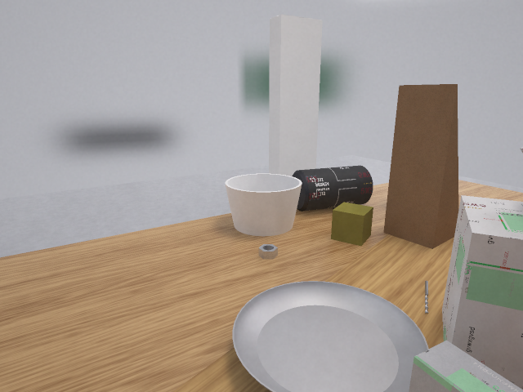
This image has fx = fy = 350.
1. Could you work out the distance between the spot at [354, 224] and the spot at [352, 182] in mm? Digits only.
134
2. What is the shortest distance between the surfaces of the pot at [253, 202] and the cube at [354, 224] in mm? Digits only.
52
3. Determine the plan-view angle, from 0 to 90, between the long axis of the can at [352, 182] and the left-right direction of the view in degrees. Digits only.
19
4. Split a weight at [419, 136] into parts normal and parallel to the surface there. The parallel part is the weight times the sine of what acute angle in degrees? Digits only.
90
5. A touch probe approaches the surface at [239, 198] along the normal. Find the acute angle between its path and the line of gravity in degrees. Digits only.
81
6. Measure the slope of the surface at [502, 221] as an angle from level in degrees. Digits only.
0
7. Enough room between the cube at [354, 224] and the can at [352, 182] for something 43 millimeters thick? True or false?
True.
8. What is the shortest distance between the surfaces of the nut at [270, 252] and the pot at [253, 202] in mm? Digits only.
46
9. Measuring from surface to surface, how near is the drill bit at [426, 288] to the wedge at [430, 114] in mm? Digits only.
90
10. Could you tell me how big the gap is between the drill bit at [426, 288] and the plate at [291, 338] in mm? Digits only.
38
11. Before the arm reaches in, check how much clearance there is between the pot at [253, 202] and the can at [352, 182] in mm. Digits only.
22
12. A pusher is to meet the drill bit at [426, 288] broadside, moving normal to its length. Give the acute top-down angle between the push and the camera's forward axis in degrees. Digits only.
66
